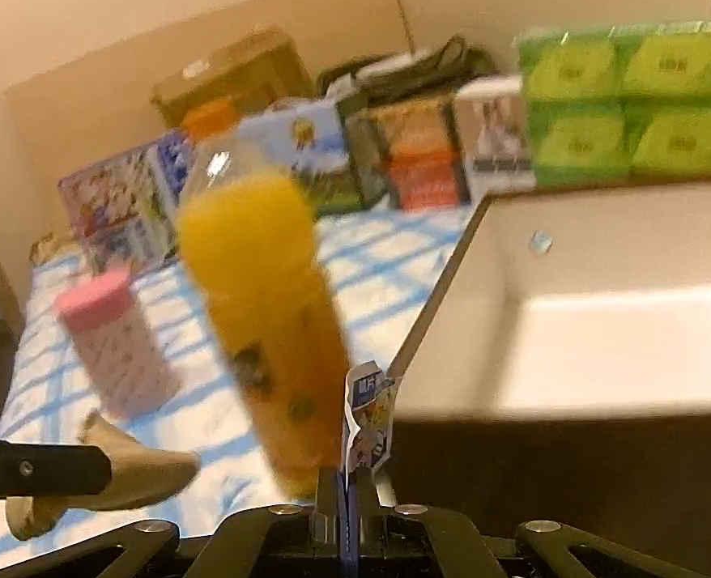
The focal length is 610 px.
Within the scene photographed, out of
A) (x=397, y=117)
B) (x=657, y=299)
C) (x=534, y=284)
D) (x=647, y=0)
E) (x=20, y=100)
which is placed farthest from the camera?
(x=20, y=100)

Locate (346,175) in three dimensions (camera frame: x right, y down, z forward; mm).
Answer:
(-15, -193, 1017)

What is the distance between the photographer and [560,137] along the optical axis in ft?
2.251

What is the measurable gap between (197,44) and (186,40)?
0.038 meters

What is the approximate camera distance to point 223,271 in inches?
14.13

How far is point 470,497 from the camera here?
28.1 cm

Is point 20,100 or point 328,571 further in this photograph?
point 20,100

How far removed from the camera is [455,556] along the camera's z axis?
0.279 ft

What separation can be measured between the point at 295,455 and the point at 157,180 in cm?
77.4

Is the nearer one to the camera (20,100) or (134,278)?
(134,278)

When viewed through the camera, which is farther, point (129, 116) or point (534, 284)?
point (129, 116)

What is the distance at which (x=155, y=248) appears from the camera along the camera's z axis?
1.056 meters

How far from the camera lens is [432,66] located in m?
1.670

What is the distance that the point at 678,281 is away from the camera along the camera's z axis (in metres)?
0.521

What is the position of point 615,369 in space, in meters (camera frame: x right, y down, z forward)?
(0.210, 0.062, 0.453)

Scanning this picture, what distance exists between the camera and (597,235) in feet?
1.755

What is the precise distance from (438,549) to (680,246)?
0.515 meters

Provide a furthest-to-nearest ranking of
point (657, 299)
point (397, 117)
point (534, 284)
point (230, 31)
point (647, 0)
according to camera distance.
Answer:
point (230, 31), point (647, 0), point (397, 117), point (534, 284), point (657, 299)

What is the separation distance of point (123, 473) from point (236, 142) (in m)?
0.222

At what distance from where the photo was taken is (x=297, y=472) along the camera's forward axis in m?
0.406

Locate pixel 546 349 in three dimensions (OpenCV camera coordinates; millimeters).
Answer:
(166, 51, 509)

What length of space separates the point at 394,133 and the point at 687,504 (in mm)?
787

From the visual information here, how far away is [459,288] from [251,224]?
164 millimetres
